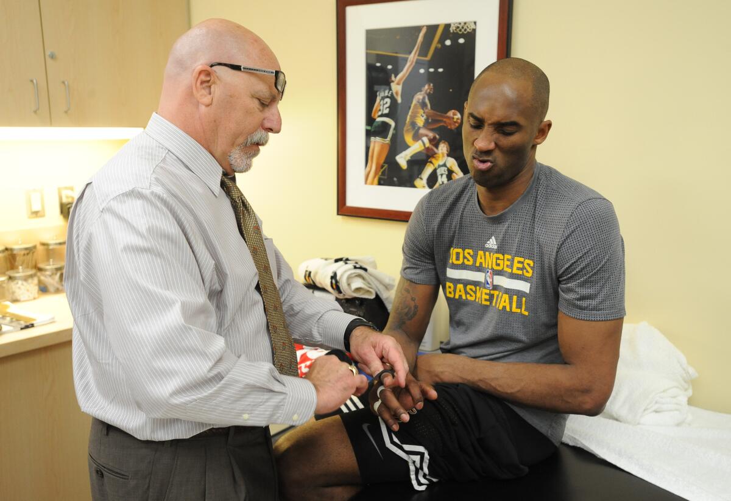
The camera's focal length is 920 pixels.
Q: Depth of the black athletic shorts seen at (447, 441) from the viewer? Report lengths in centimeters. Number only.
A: 170
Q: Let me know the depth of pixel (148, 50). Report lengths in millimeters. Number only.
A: 2602
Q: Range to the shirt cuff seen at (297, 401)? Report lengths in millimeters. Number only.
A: 1411
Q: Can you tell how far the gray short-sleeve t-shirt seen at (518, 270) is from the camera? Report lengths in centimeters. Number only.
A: 174
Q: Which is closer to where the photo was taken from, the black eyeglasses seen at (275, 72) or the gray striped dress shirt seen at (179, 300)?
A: gray striped dress shirt
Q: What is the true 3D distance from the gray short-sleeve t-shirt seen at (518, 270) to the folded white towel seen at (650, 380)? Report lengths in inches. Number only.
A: 18
